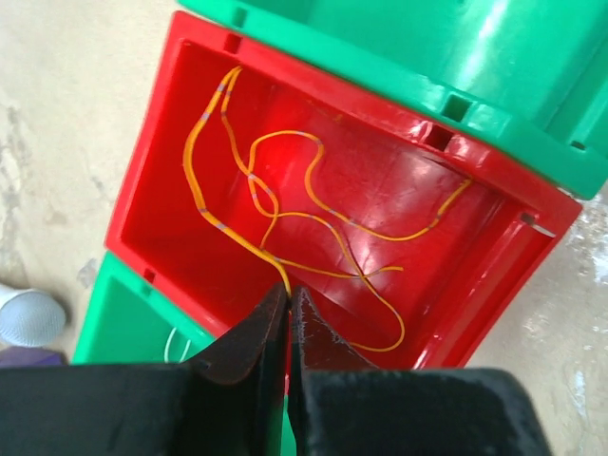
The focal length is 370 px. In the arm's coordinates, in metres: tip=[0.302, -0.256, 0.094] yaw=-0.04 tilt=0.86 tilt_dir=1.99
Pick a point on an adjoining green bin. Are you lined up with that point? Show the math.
Adjoining green bin: pixel (511, 71)
Spot straight below the gripper: (354, 262)
Offset right in the picture ≈ 0.077 m
Offset up in the picture ≈ 0.096 m
Picture right, in the arm's axes = (cos(yaw), sin(yaw)) = (cos(-0.04), sin(-0.04)) = (0.999, -0.040)
Picture up, in the arm's axes = (-sin(yaw), cos(yaw)) = (0.040, 0.999)
Move = offset right × picture right + offset up × picture up = 0.077 × (0.999, -0.040) + 0.096 × (0.040, 0.999) = (0.081, 0.093) m
New position = tip + move = (0.302, -0.256) + (0.081, 0.093) = (0.383, -0.163) m
Length of the move = √(0.081² + 0.093²) = 0.123 m
Lined up (within 0.02 m)? 0.123 ≥ 0.02, so no
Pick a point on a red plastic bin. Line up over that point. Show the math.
Red plastic bin: pixel (393, 163)
Spot straight below the gripper: (354, 262)
Offset right in the picture ≈ 0.023 m
Offset up in the picture ≈ 0.056 m
Picture right, in the arm's axes = (cos(yaw), sin(yaw)) = (cos(-0.04), sin(-0.04)) = (0.999, -0.040)
Picture up, in the arm's axes = (-sin(yaw), cos(yaw)) = (0.040, 0.999)
Move = offset right × picture right + offset up × picture up = 0.023 × (0.999, -0.040) + 0.056 × (0.040, 0.999) = (0.025, 0.055) m
New position = tip + move = (0.302, -0.256) + (0.025, 0.055) = (0.327, -0.201) m
Length of the move = √(0.025² + 0.055²) = 0.060 m
Lined up already (within 0.02 m)? 0.060 ≥ 0.02, so no
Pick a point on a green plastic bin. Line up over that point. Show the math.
Green plastic bin: pixel (129, 322)
Spot straight below the gripper: (354, 262)
Offset right in the picture ≈ -0.117 m
Offset up in the picture ≈ -0.036 m
Picture right, in the arm's axes = (cos(yaw), sin(yaw)) = (cos(-0.04), sin(-0.04)) = (0.999, -0.040)
Picture up, in the arm's axes = (-sin(yaw), cos(yaw)) = (0.040, 0.999)
Move = offset right × picture right + offset up × picture up = -0.117 × (0.999, -0.040) + (-0.036) × (0.040, 0.999) = (-0.118, -0.031) m
New position = tip + move = (0.302, -0.256) + (-0.118, -0.031) = (0.184, -0.287) m
Length of the move = √((-0.118)² + (-0.031)²) = 0.122 m
Lined up already (within 0.02 m)? 0.122 ≥ 0.02, so no
